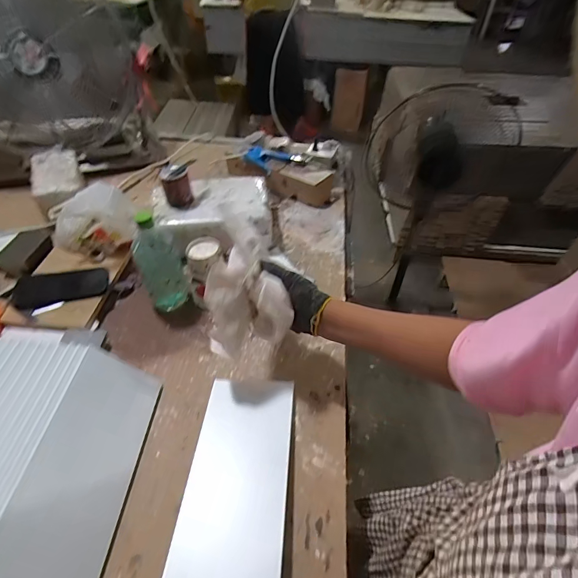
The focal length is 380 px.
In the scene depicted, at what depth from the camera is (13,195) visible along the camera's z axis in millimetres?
1110

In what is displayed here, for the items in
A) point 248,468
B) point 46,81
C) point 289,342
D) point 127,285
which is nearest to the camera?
point 248,468

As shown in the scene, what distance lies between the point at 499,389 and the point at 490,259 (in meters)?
1.776

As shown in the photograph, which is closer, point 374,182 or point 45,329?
point 45,329

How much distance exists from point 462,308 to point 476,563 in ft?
5.300

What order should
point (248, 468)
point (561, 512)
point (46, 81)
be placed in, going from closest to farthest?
1. point (561, 512)
2. point (248, 468)
3. point (46, 81)

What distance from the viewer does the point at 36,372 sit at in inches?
21.96

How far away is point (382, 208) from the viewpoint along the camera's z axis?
82.63 inches

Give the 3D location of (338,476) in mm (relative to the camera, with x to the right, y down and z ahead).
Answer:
(70, 266, 533)

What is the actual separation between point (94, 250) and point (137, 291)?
0.147m

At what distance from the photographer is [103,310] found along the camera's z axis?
770 millimetres

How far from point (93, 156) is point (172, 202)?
0.578 metres

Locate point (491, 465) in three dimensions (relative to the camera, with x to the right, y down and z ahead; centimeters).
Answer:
(71.4, 62.1, 132.6)

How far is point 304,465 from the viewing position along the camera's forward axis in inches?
21.26

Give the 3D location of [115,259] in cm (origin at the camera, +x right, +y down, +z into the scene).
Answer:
(-37.7, -6.4, 81.7)

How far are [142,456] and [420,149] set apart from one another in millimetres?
1291

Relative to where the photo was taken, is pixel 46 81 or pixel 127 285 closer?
pixel 127 285

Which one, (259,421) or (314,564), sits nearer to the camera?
(314,564)

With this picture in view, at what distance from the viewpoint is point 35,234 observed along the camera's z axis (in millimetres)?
916

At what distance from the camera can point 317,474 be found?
53.4cm

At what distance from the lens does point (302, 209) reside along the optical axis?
999 mm

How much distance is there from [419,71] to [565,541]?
8.800ft

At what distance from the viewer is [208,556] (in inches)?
18.12
